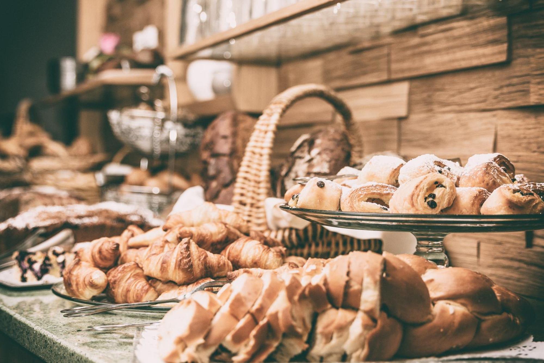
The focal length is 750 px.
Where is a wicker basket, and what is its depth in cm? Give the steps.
Location: (261, 187)
Opposite edges: (278, 95), (302, 255)
Span in the image = √((302 - 278)² + (255 - 95)²) = 162 px
Physical span ≈ 24.3 cm
Depth = focal length · physical span / span in the image = 750 · 24.3 / 162 = 112.5 cm
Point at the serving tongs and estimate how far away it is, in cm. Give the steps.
Location: (132, 305)
Opposite edges: (63, 315), (230, 281)
Span in the image = √((230 - 63)² + (315 - 281)²) = 170 px
Physical span ≈ 19.4 cm
Depth = focal length · physical span / span in the image = 750 · 19.4 / 170 = 85.6 cm
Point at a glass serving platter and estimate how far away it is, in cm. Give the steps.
Location: (104, 302)
Opposite edges: (51, 290), (167, 310)
Span in the image = √((167 - 51)² + (310 - 290)²) = 118 px
Physical span ≈ 15.0 cm
Depth = focal length · physical span / span in the image = 750 · 15.0 / 118 = 95.3 cm
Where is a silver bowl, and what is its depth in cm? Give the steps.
Location: (150, 126)
Opposite edges: (108, 120), (199, 142)
Span in the image = √((199 - 108)² + (142 - 120)²) = 94 px
Physical span ≈ 20.5 cm
Depth = focal length · physical span / span in the image = 750 · 20.5 / 94 = 163.6 cm
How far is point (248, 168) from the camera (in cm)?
113.3
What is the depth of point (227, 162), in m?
1.309
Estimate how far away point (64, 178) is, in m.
1.907
